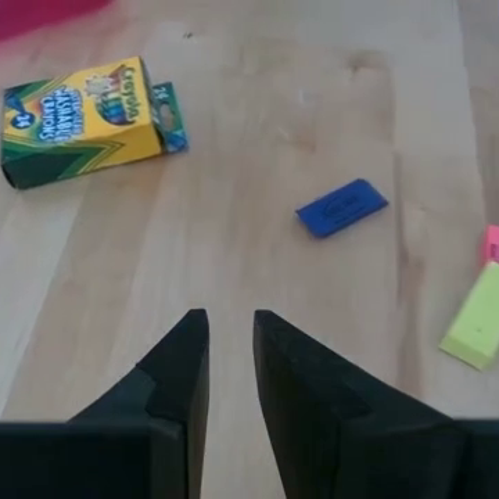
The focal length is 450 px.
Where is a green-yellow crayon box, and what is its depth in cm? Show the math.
Location: (93, 119)
Opposite edges: (1, 142), (175, 99)
Apparent span = sqrt((175 - 1)^2 + (142 - 99)^2) = 179 px
True span ≈ 11.9 cm
Distance from the camera = focal length * true span / apparent span = 450 * 11.9 / 179 = 29.9 cm
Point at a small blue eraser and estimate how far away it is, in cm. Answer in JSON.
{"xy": [355, 201], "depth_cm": 25.0}
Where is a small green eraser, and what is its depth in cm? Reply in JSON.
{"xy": [471, 341], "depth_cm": 20.1}
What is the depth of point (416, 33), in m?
0.321
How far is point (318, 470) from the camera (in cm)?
6.7
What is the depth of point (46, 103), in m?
0.295
